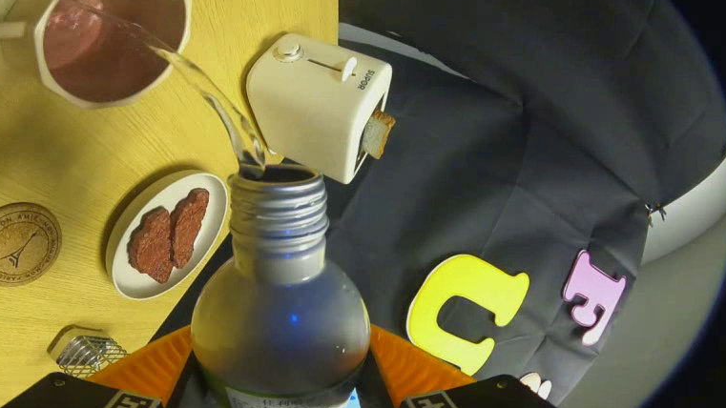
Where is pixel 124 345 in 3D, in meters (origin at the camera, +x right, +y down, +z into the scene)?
(-0.369, 0.276, 0.349)

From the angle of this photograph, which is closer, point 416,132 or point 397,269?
point 397,269

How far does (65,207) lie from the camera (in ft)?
0.602

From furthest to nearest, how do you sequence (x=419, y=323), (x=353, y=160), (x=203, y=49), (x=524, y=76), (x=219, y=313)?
1. (x=524, y=76)
2. (x=419, y=323)
3. (x=353, y=160)
4. (x=203, y=49)
5. (x=219, y=313)

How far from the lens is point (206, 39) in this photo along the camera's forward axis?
26.6 centimetres

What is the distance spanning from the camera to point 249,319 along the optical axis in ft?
0.279

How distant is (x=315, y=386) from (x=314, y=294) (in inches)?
1.50

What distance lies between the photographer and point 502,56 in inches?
29.86

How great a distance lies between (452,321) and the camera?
2.180 ft

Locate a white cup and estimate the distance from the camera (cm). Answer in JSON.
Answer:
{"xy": [114, 33], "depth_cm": 12.5}

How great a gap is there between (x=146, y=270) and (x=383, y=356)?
1.162 ft

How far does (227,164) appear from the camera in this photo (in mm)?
447

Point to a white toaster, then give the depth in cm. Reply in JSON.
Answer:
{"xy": [319, 103], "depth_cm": 35.6}

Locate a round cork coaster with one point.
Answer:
(15,243)

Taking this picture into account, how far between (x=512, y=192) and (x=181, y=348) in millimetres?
871

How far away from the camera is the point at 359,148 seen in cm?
47.8

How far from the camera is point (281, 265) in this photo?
87mm

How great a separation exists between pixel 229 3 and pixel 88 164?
0.840 ft

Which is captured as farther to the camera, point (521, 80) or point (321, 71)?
point (521, 80)

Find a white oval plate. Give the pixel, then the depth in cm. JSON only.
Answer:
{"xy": [166, 234], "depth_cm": 34.1}

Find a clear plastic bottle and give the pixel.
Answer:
[279,305]

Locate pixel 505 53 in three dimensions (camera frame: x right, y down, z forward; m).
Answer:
(0.445, -0.482, 0.743)
